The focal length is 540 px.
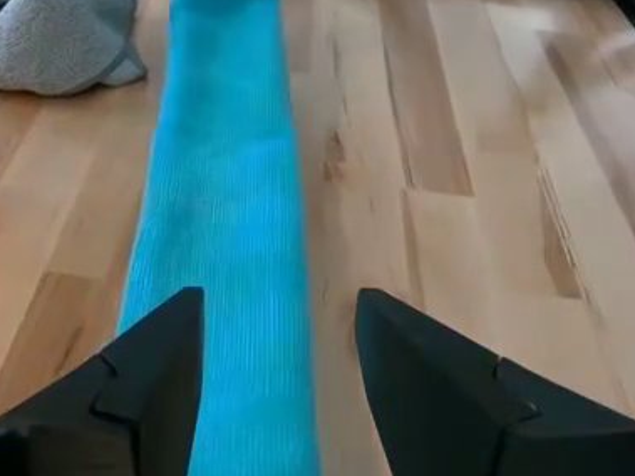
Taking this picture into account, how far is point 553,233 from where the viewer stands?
0.328m

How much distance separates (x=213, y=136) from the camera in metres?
0.273

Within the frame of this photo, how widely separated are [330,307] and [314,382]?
4.0 cm

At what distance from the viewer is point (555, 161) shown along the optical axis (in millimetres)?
372

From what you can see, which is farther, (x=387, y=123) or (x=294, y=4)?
(x=294, y=4)

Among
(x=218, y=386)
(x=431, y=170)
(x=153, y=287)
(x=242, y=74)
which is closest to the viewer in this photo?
(x=218, y=386)

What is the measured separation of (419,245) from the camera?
0.996 ft

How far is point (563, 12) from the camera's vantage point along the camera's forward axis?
524 millimetres

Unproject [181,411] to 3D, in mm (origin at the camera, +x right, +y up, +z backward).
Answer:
(-20, -26, -79)

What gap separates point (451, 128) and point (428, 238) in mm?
106

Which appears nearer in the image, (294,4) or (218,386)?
(218,386)

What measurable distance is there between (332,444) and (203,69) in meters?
0.207

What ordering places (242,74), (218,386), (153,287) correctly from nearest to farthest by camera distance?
1. (218,386)
2. (153,287)
3. (242,74)

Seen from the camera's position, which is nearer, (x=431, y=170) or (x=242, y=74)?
(x=242, y=74)

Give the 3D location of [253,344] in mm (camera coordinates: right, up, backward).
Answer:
(-25, -41, -209)

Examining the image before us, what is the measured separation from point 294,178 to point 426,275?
86 millimetres

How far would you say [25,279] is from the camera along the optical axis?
24.3cm

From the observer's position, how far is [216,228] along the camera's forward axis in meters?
0.240

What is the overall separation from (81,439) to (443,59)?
0.440 meters

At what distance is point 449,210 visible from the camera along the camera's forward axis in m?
0.326

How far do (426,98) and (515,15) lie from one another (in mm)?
176

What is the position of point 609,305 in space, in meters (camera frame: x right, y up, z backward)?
(0.147, -0.034, -0.301)

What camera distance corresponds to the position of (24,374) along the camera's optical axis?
214 mm
